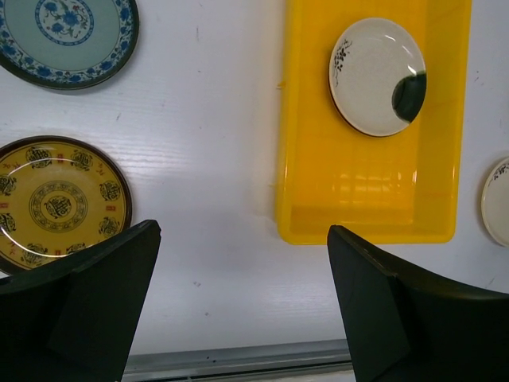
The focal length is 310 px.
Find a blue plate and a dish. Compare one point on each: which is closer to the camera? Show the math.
Blue plate: pixel (59, 44), depth ~ 32.0 cm
Dish: pixel (377, 69), depth ~ 41.6 cm
Depths: 32.0 < 41.6
Closer to the camera: blue plate
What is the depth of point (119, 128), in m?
0.343
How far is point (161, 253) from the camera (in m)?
0.362
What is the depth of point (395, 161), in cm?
44.6
